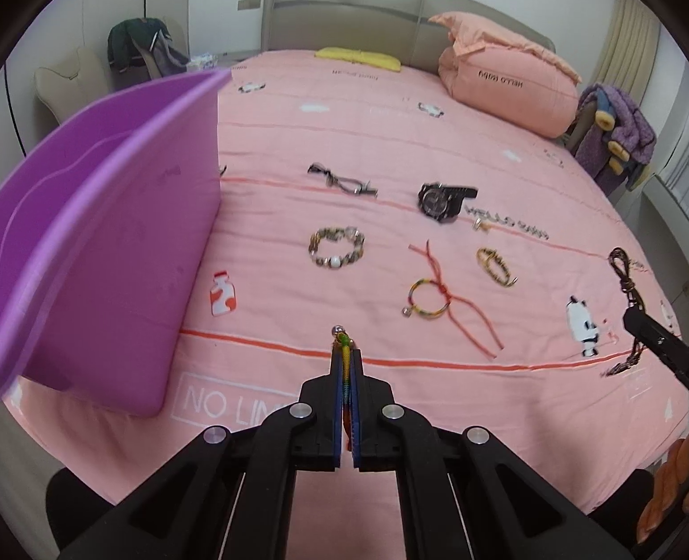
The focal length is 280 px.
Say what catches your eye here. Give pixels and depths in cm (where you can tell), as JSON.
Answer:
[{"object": "pink bedspread", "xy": [435, 137], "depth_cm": 58.9}, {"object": "purple bin", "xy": [101, 267]}, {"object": "beaded bracelet", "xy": [337, 252]}, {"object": "rainbow cord bracelet", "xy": [344, 347]}]

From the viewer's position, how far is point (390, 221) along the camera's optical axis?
14.40 inches

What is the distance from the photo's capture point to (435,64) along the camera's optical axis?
48.38 inches

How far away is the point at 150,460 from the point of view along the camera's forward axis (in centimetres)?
15.4

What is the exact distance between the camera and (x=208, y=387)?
0.674 ft

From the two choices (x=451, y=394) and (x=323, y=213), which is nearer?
(x=451, y=394)

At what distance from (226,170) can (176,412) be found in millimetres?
359

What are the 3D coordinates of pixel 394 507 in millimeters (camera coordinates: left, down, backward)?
(-41, 186, -164)

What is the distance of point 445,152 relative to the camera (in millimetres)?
545

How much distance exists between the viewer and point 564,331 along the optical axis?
0.290 m

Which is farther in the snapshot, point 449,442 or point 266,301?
point 266,301

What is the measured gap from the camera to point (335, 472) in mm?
180

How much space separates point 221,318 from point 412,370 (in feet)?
0.621

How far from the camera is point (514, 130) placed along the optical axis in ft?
2.884

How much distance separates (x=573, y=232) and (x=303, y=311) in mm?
621

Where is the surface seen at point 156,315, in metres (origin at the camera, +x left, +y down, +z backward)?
(0.151, 0.027, -0.180)

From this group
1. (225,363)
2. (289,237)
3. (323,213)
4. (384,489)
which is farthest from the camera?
(323,213)

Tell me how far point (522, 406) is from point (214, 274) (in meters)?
0.361
